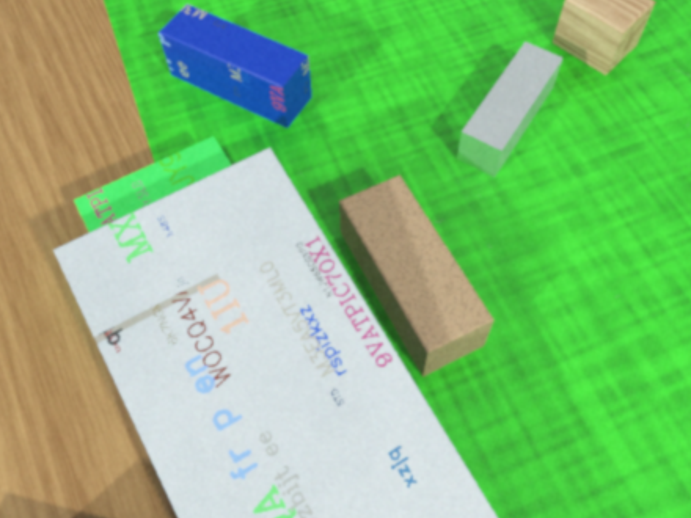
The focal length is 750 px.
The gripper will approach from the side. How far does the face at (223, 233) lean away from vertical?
~81°
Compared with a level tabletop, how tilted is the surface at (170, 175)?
~0°
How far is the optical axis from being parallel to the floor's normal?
~28°
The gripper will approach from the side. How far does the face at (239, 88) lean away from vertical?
~0°
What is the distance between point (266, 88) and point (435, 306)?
~5.8 inches
